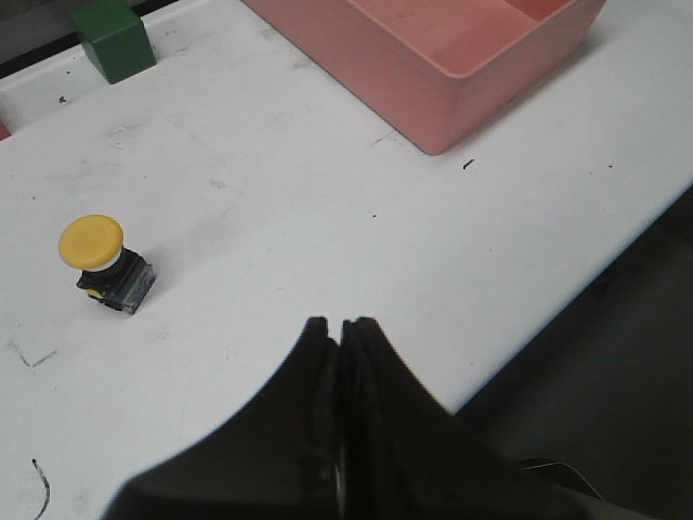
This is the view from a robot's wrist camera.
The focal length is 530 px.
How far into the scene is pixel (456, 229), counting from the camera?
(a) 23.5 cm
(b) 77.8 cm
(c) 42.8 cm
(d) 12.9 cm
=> c
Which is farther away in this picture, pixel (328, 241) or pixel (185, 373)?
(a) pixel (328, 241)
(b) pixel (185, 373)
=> a
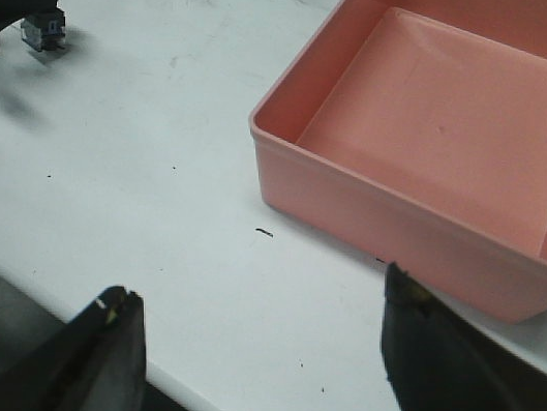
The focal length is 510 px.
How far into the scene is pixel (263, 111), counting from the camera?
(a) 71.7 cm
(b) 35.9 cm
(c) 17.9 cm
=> b
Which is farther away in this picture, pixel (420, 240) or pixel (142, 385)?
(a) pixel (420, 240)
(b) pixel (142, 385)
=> a
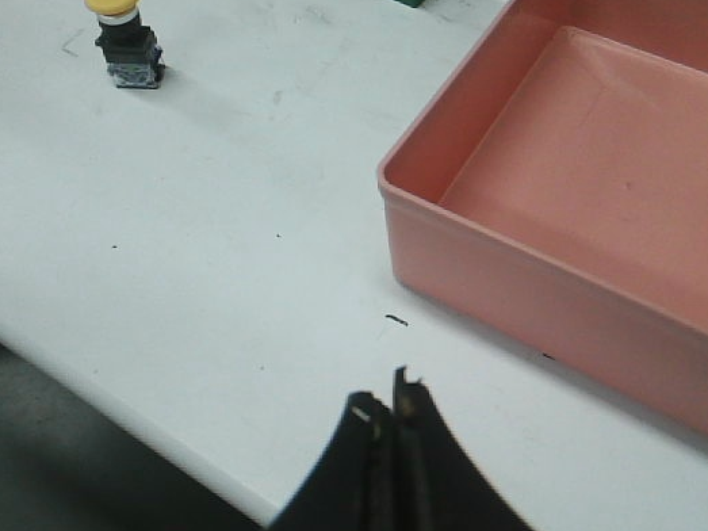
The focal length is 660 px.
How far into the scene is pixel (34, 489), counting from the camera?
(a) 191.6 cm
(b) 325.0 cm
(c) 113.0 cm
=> c
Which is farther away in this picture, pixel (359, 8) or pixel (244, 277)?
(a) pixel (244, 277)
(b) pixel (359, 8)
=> b
